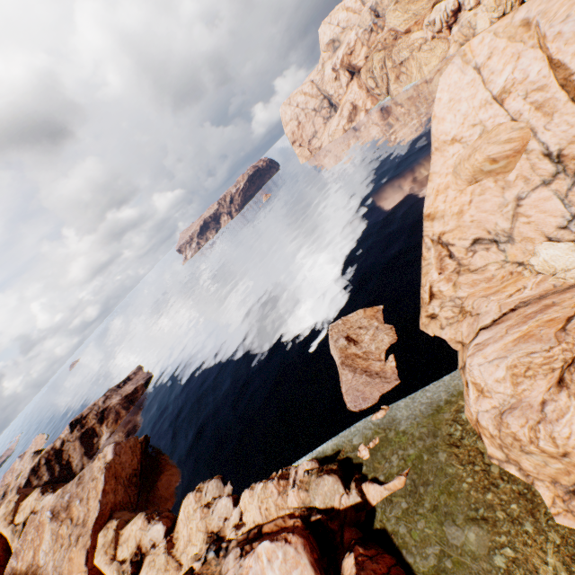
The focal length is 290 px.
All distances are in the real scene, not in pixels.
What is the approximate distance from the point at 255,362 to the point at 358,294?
2203 cm

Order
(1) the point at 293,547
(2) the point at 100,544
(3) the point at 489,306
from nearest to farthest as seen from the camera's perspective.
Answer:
1. (1) the point at 293,547
2. (3) the point at 489,306
3. (2) the point at 100,544

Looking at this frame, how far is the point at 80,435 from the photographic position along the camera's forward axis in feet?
249

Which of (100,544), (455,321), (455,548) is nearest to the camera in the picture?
(455,548)

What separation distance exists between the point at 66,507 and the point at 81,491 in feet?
9.24

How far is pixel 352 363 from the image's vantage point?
3353 cm

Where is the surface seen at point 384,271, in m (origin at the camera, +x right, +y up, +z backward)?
(14.69, 2.37, -43.31)

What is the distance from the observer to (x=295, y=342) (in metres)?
47.1

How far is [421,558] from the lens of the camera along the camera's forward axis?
664 inches

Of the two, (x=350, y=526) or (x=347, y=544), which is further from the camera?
(x=350, y=526)

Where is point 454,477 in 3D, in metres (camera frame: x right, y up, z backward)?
(11.03, -12.58, -19.03)

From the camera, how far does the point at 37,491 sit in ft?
206

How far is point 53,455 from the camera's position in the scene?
73875 millimetres

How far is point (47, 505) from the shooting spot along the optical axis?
5138 centimetres

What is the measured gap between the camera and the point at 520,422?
15.6 metres

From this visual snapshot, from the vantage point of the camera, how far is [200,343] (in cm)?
7719

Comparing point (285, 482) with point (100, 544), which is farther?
point (100, 544)

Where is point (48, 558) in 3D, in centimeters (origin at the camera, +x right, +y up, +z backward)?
(-3818, -4319, -4584)

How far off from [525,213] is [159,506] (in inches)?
2268

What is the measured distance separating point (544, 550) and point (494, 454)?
483cm

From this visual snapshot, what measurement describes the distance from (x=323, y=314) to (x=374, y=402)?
18659 mm

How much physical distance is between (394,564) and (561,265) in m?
22.4

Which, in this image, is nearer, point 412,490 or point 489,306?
point 412,490
